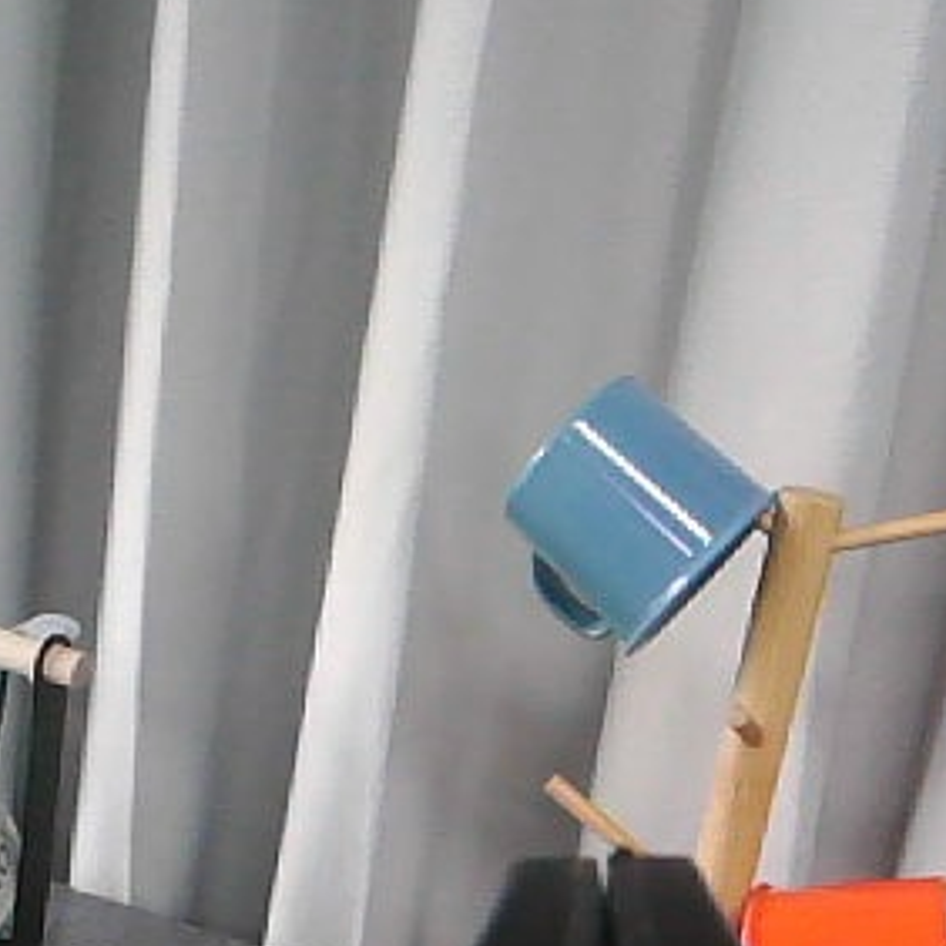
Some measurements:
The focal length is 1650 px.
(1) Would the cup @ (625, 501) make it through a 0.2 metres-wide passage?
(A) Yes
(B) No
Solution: A
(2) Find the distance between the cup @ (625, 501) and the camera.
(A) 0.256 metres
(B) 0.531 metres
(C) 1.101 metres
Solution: B
